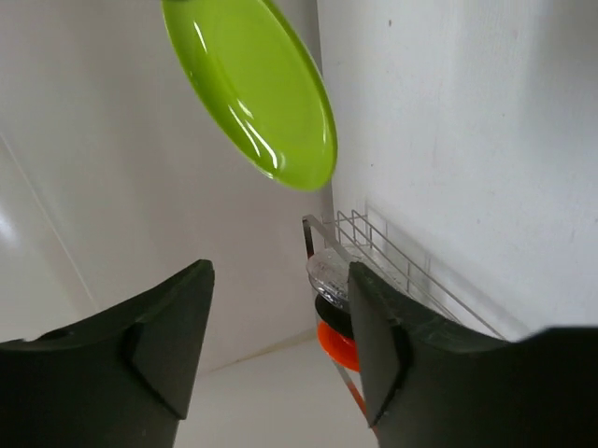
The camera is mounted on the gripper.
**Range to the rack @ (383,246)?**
62.1 centimeters

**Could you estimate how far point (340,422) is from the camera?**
78.7 centimeters

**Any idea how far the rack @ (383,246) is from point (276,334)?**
45.4 centimeters

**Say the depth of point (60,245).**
65.7 centimeters

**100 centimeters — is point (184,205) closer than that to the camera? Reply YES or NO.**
YES

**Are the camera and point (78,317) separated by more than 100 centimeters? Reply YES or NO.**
NO

